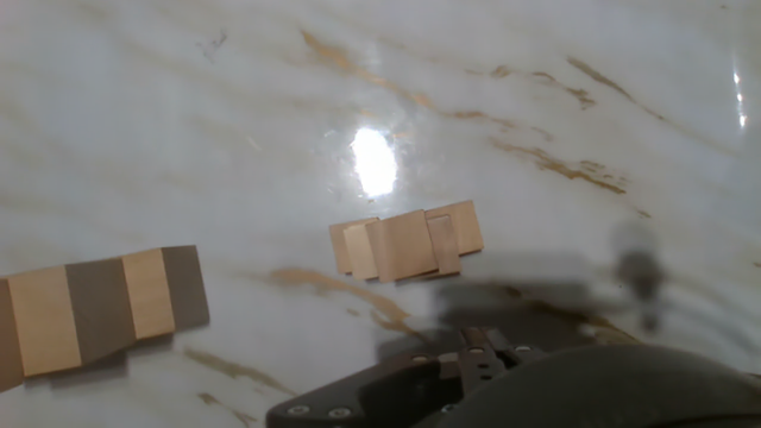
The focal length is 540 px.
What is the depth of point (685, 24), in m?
0.343
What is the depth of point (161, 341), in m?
0.351
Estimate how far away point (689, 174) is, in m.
0.342
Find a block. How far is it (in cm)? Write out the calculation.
Position in the image: (460, 212)
Edges: (449, 206), (461, 253)
Size in the image = sqrt((461 - 449)^2 + (253 - 206)^2) = 49 px
Real size: about 2.9 cm
Depth = focal length * real size / size in the image = 540 * 2.9 / 49 = 32.0 cm
